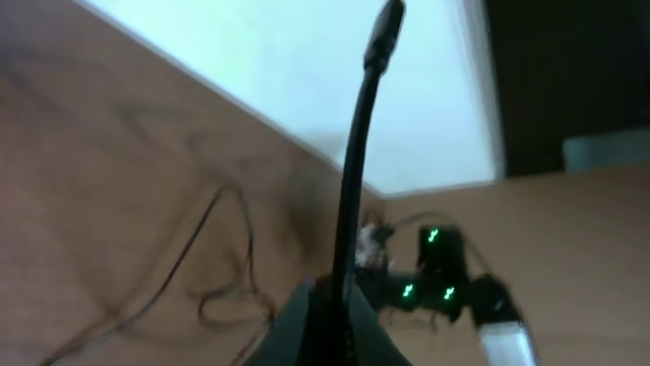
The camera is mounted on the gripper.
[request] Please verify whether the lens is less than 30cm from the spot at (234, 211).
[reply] No
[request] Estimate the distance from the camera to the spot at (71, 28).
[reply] ~33.4cm
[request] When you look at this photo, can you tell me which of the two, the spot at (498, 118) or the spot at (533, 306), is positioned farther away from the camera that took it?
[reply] The spot at (533, 306)
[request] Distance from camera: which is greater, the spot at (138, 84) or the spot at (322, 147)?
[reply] The spot at (322, 147)
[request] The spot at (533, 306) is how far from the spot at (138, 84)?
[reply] ~99.0cm
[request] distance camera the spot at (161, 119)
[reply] ~41.3cm
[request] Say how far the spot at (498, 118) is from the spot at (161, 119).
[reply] ~63.3cm
